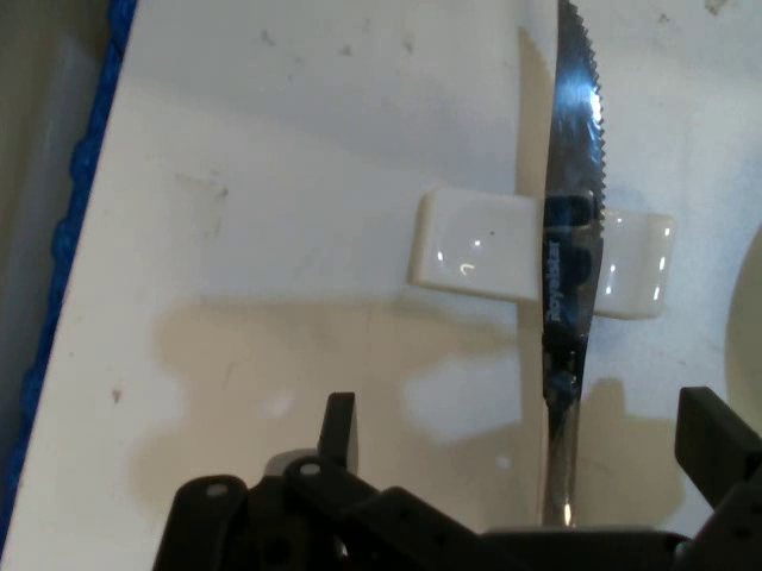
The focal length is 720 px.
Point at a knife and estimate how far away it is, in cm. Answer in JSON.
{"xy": [572, 180], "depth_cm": 21.6}
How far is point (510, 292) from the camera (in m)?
0.22
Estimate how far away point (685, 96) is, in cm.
22.8
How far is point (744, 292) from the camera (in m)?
0.23
